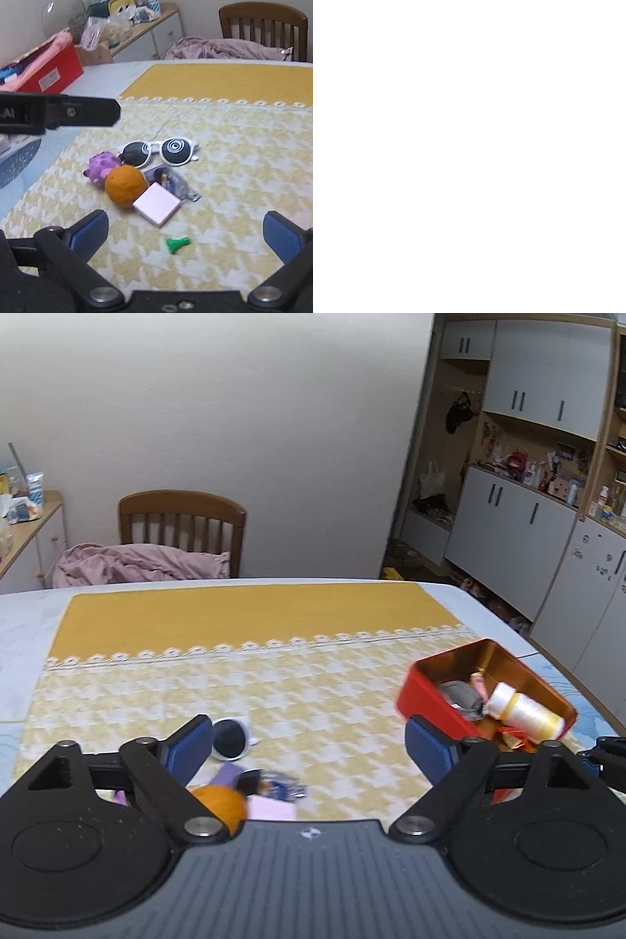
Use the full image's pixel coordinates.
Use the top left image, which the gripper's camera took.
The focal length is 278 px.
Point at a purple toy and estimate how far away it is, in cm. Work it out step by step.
Position in the image: (102, 168)
Opposite edges: (89, 180), (112, 152)
Size in pixels = sqrt((112 - 89)^2 + (180 - 152)^2) = 36 px
Real size ≈ 5.1 cm
Depth = focal length * real size / size in pixels = 278 * 5.1 / 36 = 39.4 cm
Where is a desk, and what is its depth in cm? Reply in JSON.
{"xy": [267, 156], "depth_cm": 38.2}
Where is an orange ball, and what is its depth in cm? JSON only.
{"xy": [126, 186], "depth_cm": 32.8}
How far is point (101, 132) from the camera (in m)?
0.515
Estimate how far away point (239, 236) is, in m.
0.294
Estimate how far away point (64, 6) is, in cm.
92.4
